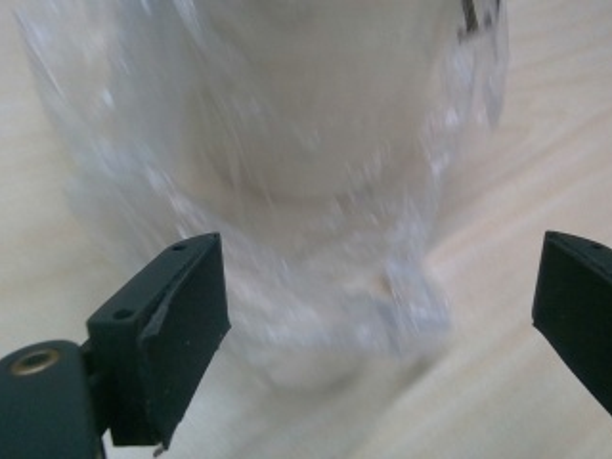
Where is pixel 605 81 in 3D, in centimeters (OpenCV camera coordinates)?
(23.5, -11.7, 30.5)

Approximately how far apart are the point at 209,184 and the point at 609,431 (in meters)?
0.20

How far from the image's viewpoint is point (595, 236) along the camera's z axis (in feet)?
0.71

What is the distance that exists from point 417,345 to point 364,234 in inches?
2.23

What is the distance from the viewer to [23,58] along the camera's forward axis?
9.69 inches

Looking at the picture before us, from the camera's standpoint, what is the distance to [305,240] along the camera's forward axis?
0.19 metres

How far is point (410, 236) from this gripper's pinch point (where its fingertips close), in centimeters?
9.5

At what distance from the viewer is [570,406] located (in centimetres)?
16.2

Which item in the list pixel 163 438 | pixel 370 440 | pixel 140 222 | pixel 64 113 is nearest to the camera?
pixel 163 438

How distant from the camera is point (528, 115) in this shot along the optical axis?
0.27 metres

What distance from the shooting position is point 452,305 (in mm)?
183

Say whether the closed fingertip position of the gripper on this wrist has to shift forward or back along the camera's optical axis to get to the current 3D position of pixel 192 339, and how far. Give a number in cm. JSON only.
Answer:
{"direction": "back", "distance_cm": 3.1}

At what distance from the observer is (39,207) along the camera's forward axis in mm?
192

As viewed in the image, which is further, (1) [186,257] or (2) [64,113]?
(2) [64,113]

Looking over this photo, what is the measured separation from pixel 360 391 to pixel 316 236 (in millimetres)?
71

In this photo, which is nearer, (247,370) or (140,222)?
(247,370)

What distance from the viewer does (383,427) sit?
15.2 centimetres

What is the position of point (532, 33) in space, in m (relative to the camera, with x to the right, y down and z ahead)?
(0.191, -0.166, 0.333)

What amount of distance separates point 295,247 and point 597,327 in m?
0.13

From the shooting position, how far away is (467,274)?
0.19 m

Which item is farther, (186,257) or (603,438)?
(603,438)

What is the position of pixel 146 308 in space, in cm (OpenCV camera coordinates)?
(-2.5, 1.3, 6.7)

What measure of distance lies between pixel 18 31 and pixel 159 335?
27.8 centimetres

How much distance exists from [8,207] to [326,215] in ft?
0.46

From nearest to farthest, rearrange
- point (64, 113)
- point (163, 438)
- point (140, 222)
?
point (163, 438), point (140, 222), point (64, 113)

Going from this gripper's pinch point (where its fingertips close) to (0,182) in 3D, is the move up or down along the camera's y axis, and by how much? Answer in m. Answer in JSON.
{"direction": "up", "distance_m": 0.028}

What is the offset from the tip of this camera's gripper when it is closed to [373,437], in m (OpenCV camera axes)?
(0.005, 0.070, 0.039)
